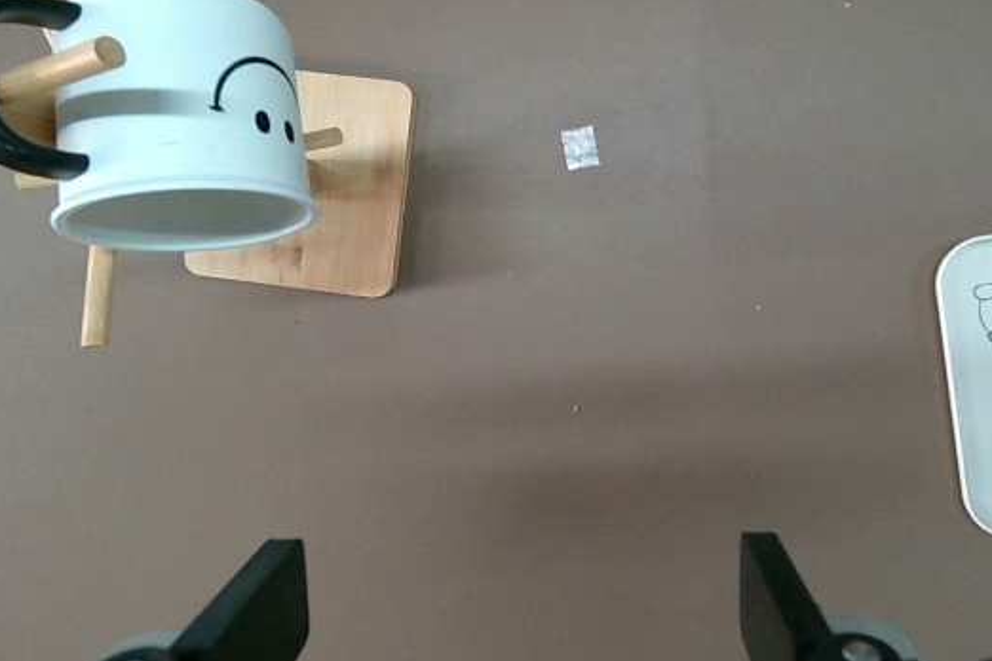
Do you know how far the fingertips are from the cup? Measure in cm. Roughly is fine.
Answer:
20 cm.
